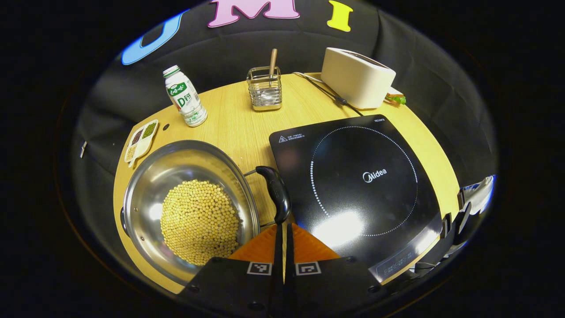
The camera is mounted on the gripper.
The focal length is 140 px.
1. Judging by depth only, is the spot at (174, 176) nearer to the viewer than the spot at (324, 216)?
no
2. How far away from the viewer does the spot at (243, 257) sit? Report lengths in inches. Roughly is fine.
roughly 3 inches
3. Assess if the spot at (401, 184) is at a larger distance from the camera than the spot at (240, 102).
no
